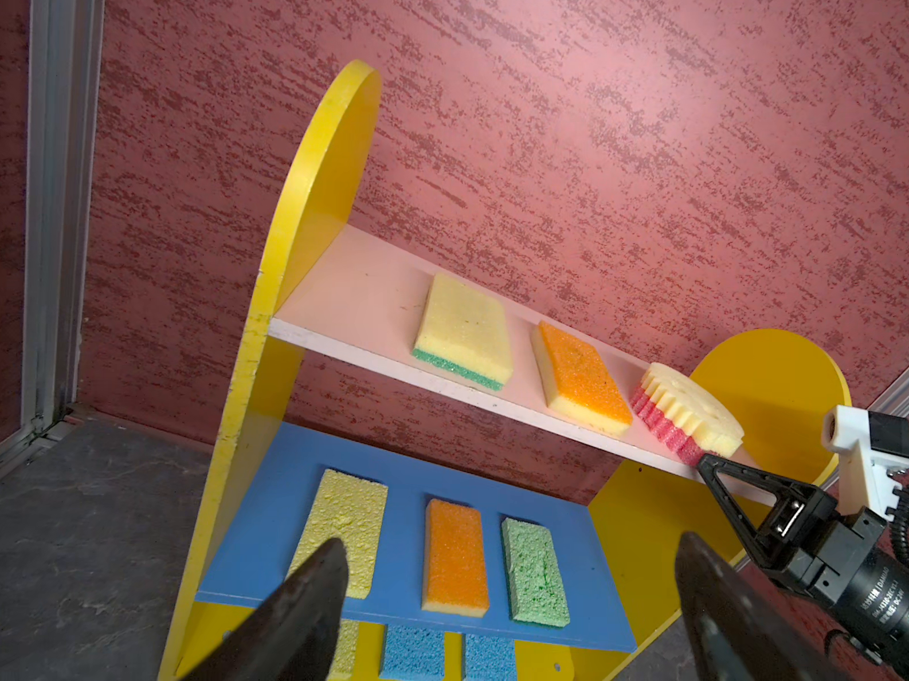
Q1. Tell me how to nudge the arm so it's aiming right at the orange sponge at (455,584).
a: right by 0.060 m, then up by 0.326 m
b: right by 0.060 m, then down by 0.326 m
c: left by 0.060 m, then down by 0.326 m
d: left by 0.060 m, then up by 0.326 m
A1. c: left by 0.060 m, then down by 0.326 m

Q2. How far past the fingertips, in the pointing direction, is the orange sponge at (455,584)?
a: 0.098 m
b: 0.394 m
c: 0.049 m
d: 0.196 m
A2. d: 0.196 m

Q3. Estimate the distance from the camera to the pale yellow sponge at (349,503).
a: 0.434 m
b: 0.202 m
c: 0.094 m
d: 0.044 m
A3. a: 0.434 m

